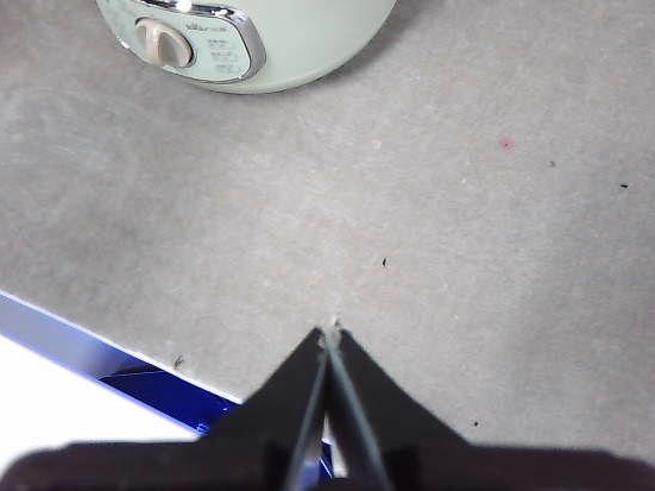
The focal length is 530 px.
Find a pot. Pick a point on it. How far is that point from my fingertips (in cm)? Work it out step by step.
Where the fingertips would meet: at (338, 364), depth ≈ 12.3 cm
Pot: at (254, 13), depth ≈ 33.7 cm
Forward = object depth − fingertip depth = 33.7 − 12.3 = 21.4 cm
Right of the fingertips ≈ -5.0 cm
Down from the fingertips ≈ -16.9 cm
Total distance = √(forward² + right² + down²) = √(21.4² + (-5.0)² + (-16.9)²) = 27.7 cm
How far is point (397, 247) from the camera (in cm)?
39.6
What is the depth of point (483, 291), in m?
0.382
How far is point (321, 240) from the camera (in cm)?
40.1
